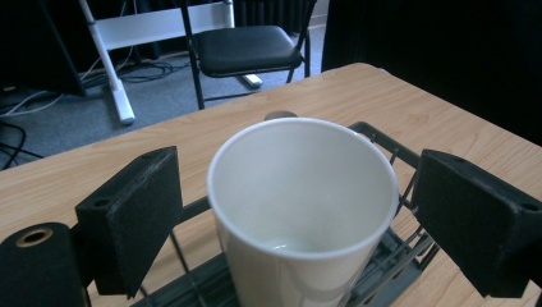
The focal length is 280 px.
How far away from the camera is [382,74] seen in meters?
0.50

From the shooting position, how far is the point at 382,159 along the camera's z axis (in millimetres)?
113

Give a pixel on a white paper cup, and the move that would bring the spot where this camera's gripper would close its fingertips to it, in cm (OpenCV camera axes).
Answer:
(303, 192), offset (0.8, 1.3, 3.4)

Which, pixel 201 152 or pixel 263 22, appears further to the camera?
pixel 263 22

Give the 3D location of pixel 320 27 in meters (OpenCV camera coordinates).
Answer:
(0.437, -1.126, 2.466)

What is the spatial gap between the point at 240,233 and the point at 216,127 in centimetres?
30.5

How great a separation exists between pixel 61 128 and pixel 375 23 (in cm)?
161.1

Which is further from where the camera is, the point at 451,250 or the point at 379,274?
the point at 379,274

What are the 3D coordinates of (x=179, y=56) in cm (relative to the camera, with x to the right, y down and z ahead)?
(-66.7, -70.6, 201.5)

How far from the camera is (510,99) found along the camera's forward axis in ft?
3.08

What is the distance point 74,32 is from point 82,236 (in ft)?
6.40

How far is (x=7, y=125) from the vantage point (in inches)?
55.30

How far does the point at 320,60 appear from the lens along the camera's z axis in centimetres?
192.4

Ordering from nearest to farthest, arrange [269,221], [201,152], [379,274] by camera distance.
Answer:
[269,221]
[379,274]
[201,152]

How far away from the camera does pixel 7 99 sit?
5.236 ft

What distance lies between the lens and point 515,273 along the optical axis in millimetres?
64

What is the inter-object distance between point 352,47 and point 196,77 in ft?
2.51

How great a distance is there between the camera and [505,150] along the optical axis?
1.134 ft
